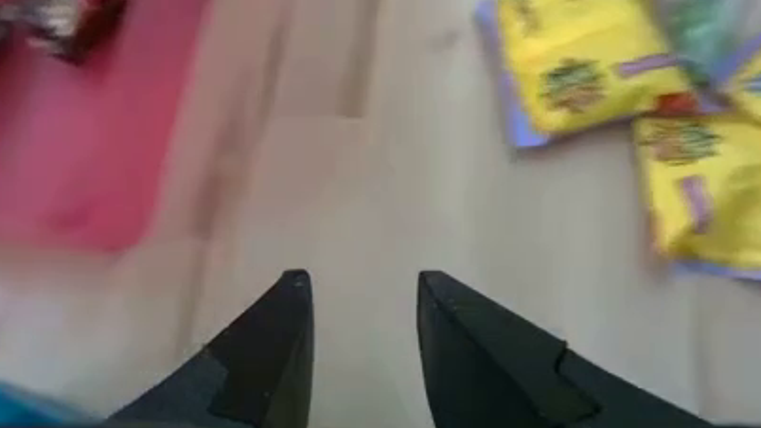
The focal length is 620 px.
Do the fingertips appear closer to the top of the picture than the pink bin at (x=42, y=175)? no
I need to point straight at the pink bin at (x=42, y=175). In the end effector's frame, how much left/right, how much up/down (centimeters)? 13.6 left; 3.6 down
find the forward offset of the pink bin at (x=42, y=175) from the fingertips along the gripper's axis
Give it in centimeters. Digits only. 17.6
